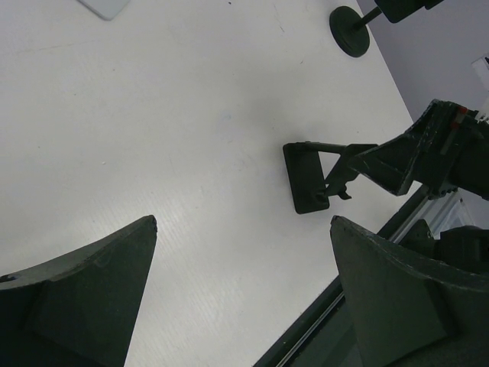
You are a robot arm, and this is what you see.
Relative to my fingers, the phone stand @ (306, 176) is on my right.
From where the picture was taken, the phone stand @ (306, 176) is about 475 mm away.
